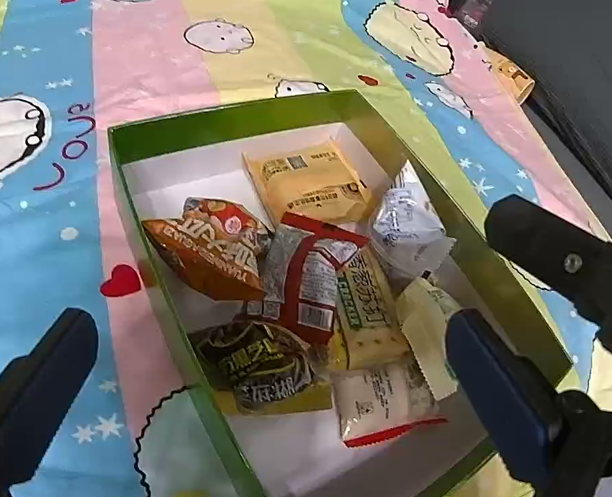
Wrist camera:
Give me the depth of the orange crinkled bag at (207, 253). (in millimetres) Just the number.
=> 226
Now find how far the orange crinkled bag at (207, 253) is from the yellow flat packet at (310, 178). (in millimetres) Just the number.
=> 115
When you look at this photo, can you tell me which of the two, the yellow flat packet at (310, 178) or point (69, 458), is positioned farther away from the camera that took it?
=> yellow flat packet at (310, 178)
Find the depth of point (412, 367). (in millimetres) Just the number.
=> 261
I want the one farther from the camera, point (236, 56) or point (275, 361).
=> point (236, 56)
